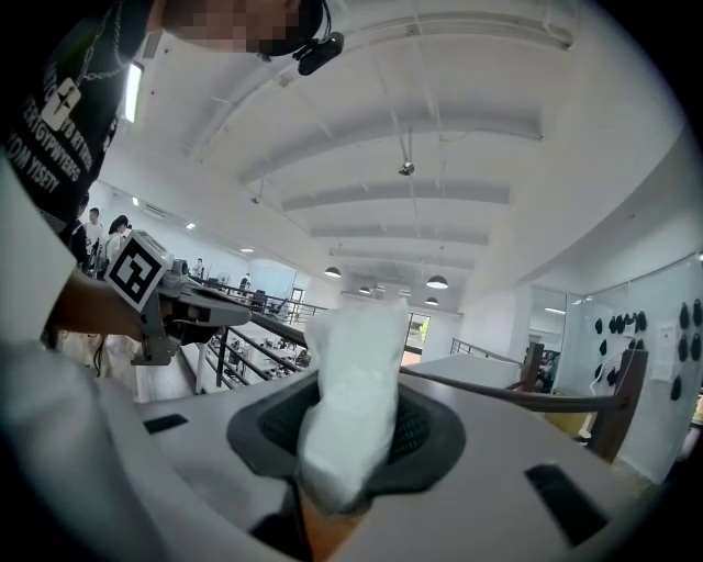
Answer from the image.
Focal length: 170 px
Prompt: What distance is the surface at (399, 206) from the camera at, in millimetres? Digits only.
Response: 3446

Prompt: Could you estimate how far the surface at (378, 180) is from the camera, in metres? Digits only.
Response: 2.880

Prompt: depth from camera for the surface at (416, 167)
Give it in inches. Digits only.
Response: 91.5

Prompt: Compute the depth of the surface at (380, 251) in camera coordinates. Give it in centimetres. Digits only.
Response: 571.6

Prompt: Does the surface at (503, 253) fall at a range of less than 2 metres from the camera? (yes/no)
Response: no

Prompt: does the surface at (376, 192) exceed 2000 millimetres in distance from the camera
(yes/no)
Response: yes

